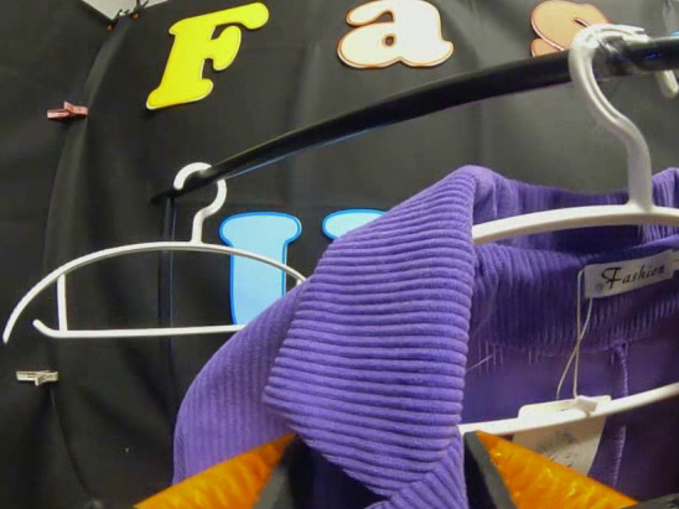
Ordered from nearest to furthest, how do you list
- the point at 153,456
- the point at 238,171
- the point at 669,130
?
1. the point at 238,171
2. the point at 669,130
3. the point at 153,456

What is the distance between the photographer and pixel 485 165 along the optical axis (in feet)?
2.106

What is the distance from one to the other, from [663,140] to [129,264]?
1145 millimetres

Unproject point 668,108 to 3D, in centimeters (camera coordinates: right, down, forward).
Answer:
(65.0, -34.2, 54.0)

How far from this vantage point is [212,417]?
127 millimetres

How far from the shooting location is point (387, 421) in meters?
0.087

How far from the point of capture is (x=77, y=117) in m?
0.862

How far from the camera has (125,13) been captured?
3.055 ft

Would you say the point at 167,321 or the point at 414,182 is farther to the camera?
the point at 414,182

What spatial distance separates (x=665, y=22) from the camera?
21.33 inches

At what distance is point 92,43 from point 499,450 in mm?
1395

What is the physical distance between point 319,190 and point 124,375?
2.067ft

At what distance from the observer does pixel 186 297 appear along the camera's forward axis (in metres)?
0.748

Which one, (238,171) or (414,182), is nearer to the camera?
(238,171)

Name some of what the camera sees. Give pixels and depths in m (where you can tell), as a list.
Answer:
- purple ribbed sweater [385, 361]: 0.093 m
- white hanger [628, 217]
- black rail [460, 94]: 0.169 m

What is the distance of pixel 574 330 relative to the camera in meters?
0.146

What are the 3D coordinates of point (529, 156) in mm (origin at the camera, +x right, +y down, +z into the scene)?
(331, -198, 621)

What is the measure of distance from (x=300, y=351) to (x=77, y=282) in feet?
3.128
